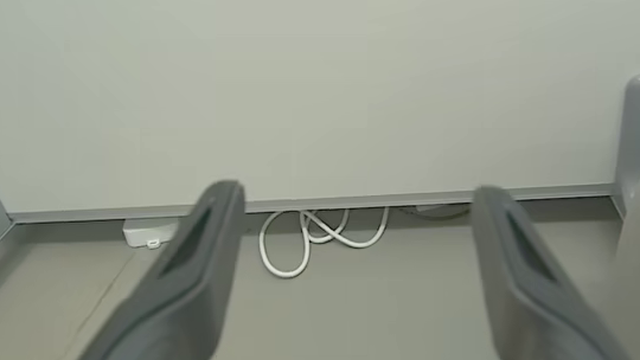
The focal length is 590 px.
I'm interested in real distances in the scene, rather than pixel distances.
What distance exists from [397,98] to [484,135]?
0.402 ft

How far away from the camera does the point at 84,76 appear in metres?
0.767

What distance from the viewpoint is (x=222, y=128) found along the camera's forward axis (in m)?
0.784

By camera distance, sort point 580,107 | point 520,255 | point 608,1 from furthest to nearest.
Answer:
point 580,107, point 608,1, point 520,255

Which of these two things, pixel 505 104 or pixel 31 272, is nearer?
pixel 505 104

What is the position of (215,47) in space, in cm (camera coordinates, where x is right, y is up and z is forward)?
(-12.9, 16.2, 71.6)

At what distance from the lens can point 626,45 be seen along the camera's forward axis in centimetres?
63.5

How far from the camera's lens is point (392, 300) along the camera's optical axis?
2.468 feet

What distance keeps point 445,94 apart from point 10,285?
2.333 ft

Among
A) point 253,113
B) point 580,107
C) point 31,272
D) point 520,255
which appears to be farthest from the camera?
point 31,272

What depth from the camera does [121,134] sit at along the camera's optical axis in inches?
32.02

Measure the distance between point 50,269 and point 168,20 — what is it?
1.523 ft

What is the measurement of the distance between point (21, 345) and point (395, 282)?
50.8 centimetres

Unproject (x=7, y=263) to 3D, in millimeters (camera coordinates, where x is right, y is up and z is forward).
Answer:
(-500, -134, 956)

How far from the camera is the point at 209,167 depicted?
0.822 metres

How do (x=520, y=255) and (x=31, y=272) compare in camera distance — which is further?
(x=31, y=272)

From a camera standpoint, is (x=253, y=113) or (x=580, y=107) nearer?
(x=580, y=107)

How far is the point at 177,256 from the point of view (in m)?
0.092

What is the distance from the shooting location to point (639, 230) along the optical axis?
1.431ft

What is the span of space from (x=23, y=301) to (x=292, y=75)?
20.84 inches

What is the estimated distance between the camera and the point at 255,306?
2.583ft

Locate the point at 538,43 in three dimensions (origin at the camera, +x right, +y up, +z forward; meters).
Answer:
(0.252, 0.159, 0.651)

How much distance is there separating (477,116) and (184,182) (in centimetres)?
42.2
